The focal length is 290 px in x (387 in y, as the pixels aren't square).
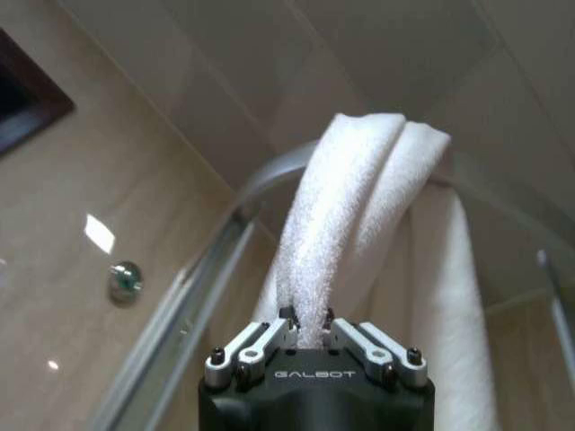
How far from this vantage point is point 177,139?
3.664 ft

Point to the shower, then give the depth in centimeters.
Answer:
(269, 175), 59.6 centimeters

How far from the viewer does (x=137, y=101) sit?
1.08 metres

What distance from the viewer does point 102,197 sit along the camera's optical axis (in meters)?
0.89

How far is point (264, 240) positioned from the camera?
117.4 centimetres

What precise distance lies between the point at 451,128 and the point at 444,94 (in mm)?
73

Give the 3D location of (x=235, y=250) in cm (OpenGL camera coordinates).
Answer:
(-11.8, -4.6, -60.8)

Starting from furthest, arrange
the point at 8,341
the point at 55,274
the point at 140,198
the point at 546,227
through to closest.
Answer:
the point at 140,198, the point at 55,274, the point at 8,341, the point at 546,227

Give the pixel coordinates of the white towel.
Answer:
[359,225]

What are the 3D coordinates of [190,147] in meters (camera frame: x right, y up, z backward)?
(-0.393, 0.209, -1.134)

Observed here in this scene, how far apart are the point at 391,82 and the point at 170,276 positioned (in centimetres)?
77.3

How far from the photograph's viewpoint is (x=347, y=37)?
0.75 metres

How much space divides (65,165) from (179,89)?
0.39m

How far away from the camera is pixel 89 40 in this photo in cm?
104.3

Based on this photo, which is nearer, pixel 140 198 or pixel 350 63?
pixel 350 63

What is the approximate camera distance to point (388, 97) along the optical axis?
0.79 metres

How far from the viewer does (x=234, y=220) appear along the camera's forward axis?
2.228 feet

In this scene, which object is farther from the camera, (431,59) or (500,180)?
(431,59)

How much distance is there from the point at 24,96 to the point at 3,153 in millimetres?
158
